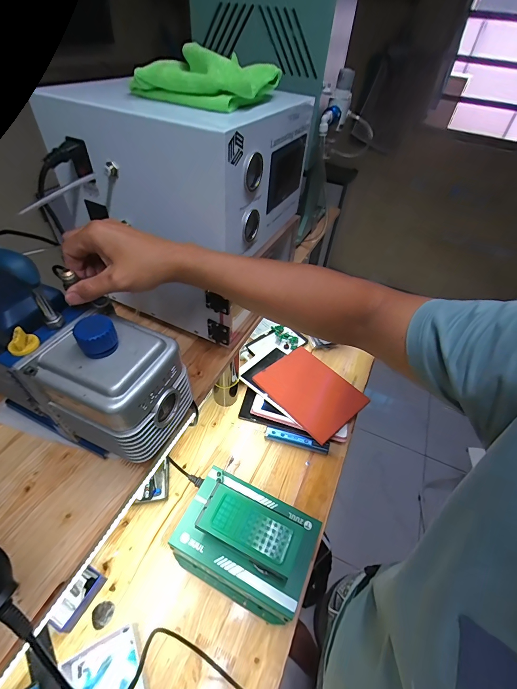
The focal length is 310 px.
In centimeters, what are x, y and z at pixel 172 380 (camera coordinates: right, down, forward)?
(-9.7, 4.1, 35.3)

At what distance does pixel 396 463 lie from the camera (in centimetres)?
140.8

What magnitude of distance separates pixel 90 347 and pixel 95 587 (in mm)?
495

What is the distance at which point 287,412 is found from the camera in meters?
0.774

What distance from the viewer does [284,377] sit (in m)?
0.827

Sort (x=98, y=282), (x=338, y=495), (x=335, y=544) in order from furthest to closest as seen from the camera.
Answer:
(x=338, y=495), (x=335, y=544), (x=98, y=282)

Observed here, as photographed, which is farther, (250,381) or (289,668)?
(289,668)

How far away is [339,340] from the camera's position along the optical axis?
1.294 ft

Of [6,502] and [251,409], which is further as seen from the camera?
[251,409]

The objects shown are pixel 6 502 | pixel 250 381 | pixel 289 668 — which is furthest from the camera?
pixel 289 668

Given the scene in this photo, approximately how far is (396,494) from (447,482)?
210 millimetres

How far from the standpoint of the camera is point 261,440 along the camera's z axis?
745 millimetres

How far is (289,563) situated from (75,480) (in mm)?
336

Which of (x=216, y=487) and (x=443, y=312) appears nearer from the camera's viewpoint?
(x=443, y=312)

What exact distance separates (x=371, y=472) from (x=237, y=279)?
4.368ft

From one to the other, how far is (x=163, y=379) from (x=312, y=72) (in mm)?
533

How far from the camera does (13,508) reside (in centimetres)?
35.9

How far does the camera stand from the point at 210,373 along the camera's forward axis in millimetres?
512

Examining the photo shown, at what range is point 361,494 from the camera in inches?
52.57

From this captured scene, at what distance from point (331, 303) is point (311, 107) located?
312 millimetres

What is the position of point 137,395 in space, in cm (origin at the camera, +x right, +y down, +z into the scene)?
(-11.7, 4.9, 30.6)

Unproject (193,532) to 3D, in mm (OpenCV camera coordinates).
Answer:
(-109, 318, 532)

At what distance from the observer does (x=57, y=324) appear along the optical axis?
33.0cm
